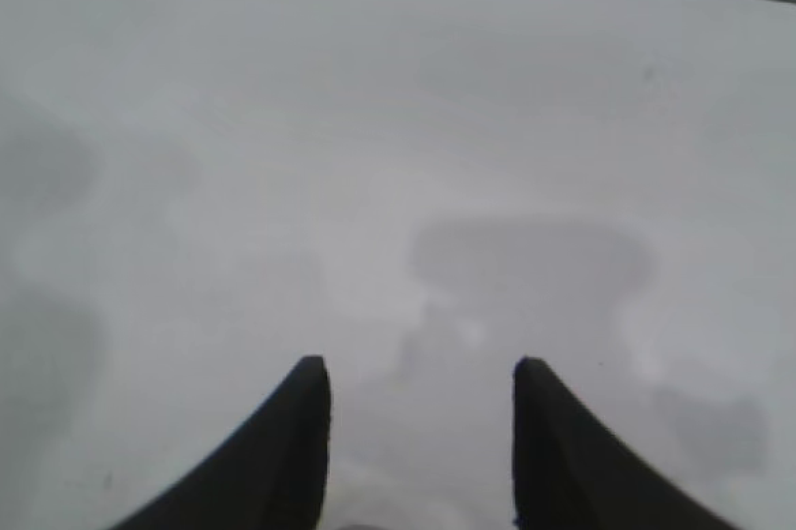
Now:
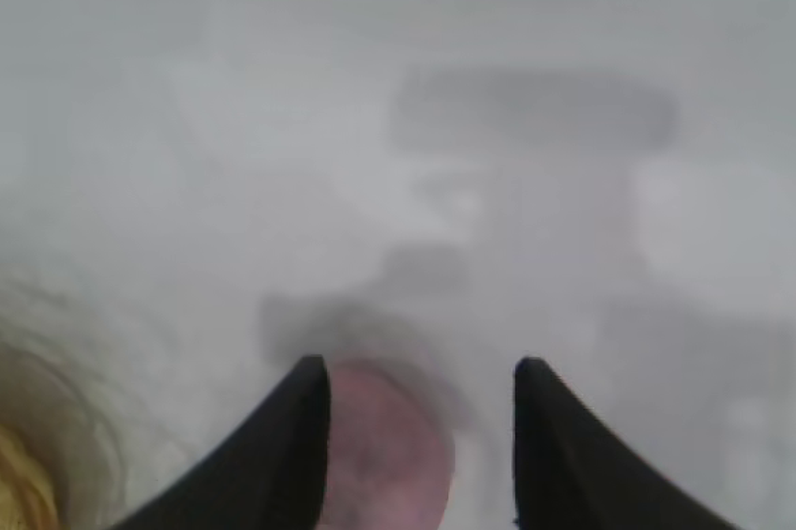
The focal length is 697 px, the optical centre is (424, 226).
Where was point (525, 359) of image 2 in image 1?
on the gripper
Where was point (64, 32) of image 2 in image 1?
[122, 240]
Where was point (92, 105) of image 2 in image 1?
[142, 300]
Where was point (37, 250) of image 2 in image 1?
[85, 430]
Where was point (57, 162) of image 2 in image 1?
[109, 351]
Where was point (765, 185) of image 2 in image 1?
[715, 357]
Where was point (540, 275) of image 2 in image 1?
hidden
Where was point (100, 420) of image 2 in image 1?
out of view
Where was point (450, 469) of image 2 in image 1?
out of view
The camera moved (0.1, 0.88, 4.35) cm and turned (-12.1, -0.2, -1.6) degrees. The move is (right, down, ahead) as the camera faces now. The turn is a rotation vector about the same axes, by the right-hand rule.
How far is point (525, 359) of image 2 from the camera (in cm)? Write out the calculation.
Same point in image 1: it moves with the camera, so can't triangulate
Depth by eye ≈ 22.8 cm
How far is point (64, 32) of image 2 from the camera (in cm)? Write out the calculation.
Same point in image 1: (122, 240)
Lens distortion: small
Without the rotation = (122, 240) rotated by (12.1, 0.2, 1.6) degrees = (121, 83)
Shift in x = 121 - 64 = 57 px
Pixels from centre = 121 - 424 = -303 px
Depth = (focal length × move right - pixels from centre × move ahead) / shift = (697 × 0.1 - (-303) × 4.35) / 57 = (69.7 - (-1318.05)) / 57 = 1387.75 / 57 = 24.3 cm
